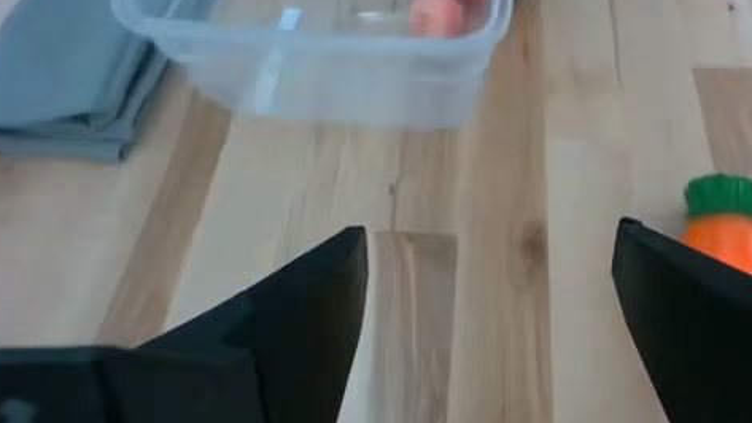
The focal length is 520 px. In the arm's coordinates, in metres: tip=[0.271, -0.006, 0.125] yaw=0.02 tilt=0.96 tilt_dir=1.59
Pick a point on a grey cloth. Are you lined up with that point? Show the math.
Grey cloth: pixel (54, 94)
Where the gripper would land if lowered vertically: (463, 383)
Gap right in the picture ~ -0.218 m
Gap up in the picture ~ 0.138 m
Picture right, in the arm's axes = (cos(yaw), sin(yaw)) = (cos(0.02), sin(0.02)) = (1.000, 0.020)
Picture up, in the arm's axes = (-sin(yaw), cos(yaw)) = (-0.020, 1.000)
Move = gap right * picture right + gap up * picture up = -0.218 * (1.000, 0.020) + 0.138 * (-0.020, 1.000) = (-0.221, 0.134) m
Target = tip + move = (0.271, -0.006) + (-0.221, 0.134) = (0.050, 0.128) m
Length of the move = sqrt((-0.221)**2 + 0.134**2) = 0.258 m
Lined up (within 0.02 m)? 0.258 >= 0.02, so no
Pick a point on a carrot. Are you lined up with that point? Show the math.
Carrot: pixel (725, 232)
Where the gripper would land if lowered vertically: (463, 383)
Gap right in the picture ~ 0.109 m
Gap up in the picture ~ 0.051 m
Picture right, in the arm's axes = (cos(yaw), sin(yaw)) = (cos(0.02), sin(0.02)) = (1.000, 0.020)
Picture up, in the arm's axes = (-sin(yaw), cos(yaw)) = (-0.020, 1.000)
Move = gap right * picture right + gap up * picture up = 0.109 * (1.000, 0.020) + 0.051 * (-0.020, 1.000) = (0.108, 0.053) m
Target = tip + move = (0.271, -0.006) + (0.108, 0.053) = (0.379, 0.047) m
Length of the move = sqrt(0.108**2 + 0.053**2) = 0.120 m
Lined up (within 0.02 m)? 0.120 >= 0.02, so no
